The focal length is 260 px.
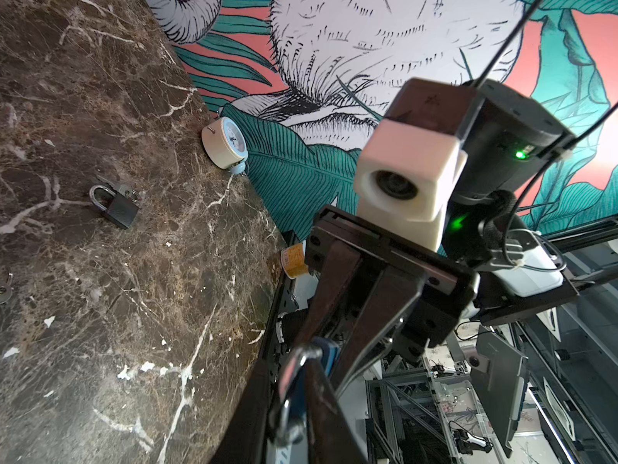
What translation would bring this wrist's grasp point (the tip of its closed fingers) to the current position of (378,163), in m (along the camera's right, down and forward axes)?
(0.036, -0.072, 0.006)

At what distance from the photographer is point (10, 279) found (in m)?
0.180

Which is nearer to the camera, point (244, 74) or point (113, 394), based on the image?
point (113, 394)

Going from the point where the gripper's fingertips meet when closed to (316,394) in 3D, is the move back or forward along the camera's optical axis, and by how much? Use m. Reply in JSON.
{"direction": "back", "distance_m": 0.018}

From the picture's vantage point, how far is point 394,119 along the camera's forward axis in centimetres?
10.6

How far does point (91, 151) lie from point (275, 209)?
1.595ft

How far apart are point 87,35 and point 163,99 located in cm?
12.0

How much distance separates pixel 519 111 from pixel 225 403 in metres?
0.406

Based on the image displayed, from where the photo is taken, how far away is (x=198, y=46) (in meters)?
0.559

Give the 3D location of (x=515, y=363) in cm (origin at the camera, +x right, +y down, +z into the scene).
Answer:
(43.8, 26.2, 61.6)

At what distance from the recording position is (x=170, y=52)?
481mm

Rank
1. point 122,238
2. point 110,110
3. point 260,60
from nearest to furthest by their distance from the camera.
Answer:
point 122,238, point 110,110, point 260,60

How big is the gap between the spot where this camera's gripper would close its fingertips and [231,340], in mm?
331

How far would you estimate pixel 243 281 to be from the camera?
1.524 feet

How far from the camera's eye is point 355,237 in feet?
0.538

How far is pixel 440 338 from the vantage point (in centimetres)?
16.9

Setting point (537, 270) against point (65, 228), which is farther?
point (537, 270)

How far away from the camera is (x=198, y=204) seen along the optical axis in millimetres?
418

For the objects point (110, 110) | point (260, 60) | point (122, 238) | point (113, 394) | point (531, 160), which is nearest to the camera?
point (531, 160)

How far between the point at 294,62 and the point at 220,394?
59.7 centimetres

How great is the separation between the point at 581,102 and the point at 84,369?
0.876 meters

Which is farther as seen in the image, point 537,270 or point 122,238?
point 537,270

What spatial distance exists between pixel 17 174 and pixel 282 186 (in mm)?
535

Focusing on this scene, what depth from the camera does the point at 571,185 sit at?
64.6 cm

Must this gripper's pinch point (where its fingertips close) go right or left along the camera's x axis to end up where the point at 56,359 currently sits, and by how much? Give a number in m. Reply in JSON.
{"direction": "left", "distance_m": 0.194}

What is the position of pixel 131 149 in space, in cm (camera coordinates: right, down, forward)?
(-24.0, -10.5, 32.6)

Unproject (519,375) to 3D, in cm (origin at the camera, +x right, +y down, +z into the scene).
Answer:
(42.9, 27.4, 59.1)
